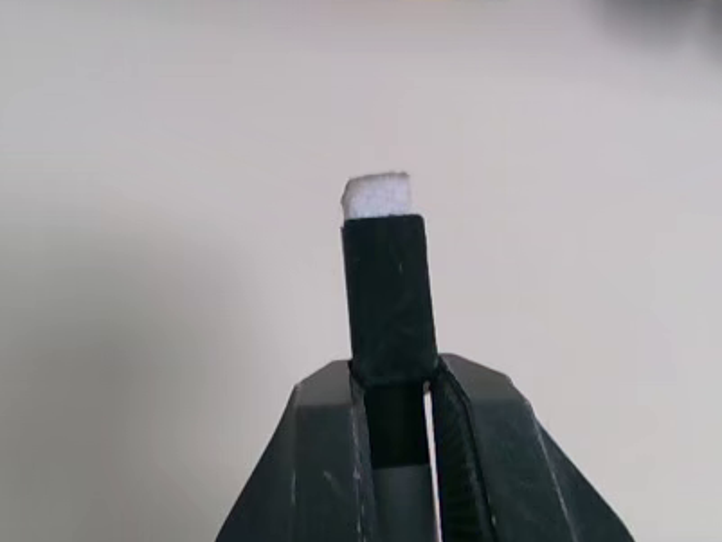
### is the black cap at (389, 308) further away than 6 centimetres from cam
Yes.

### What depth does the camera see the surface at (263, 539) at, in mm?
Roughly 63 millimetres.

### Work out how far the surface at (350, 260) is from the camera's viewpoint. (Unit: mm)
Roughly 99 millimetres.

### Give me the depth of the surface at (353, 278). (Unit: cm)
Roughly 9.8 centimetres.

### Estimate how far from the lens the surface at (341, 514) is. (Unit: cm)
Roughly 6.4 centimetres.

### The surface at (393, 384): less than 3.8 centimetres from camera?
No.

